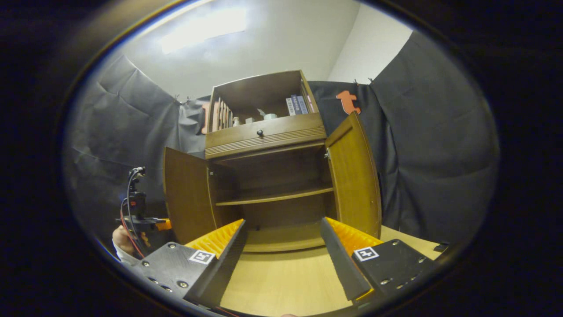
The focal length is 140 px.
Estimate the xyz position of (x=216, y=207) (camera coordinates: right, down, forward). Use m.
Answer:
(-0.310, 0.241, 0.574)

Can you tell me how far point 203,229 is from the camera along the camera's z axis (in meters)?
0.429

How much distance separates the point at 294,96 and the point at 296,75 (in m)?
0.170

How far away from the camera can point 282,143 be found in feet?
1.853

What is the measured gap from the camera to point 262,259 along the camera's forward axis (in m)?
0.533

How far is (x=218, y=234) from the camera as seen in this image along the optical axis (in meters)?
0.101

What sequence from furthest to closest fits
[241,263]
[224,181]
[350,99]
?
[350,99]
[224,181]
[241,263]

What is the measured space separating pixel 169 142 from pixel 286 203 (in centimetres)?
96.2

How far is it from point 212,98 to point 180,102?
618 mm

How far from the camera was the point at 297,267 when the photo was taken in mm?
436

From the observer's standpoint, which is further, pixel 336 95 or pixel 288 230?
pixel 336 95

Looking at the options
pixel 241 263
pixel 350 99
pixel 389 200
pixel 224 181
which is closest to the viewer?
pixel 241 263

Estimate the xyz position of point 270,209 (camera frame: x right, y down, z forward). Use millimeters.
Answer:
(-78, 363, 892)

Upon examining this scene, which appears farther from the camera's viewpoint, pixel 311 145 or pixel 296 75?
pixel 296 75

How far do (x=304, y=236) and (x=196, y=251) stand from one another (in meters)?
0.715

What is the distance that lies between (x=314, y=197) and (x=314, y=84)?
3.447 ft

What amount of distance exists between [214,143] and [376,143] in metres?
1.097

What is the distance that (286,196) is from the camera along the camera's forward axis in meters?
0.571

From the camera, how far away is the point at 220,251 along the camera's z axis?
0.255 ft

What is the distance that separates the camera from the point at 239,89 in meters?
0.801

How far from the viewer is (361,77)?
44.57 inches

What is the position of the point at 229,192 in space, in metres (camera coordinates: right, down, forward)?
(-0.302, 0.197, 0.744)

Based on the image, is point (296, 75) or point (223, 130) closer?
point (223, 130)
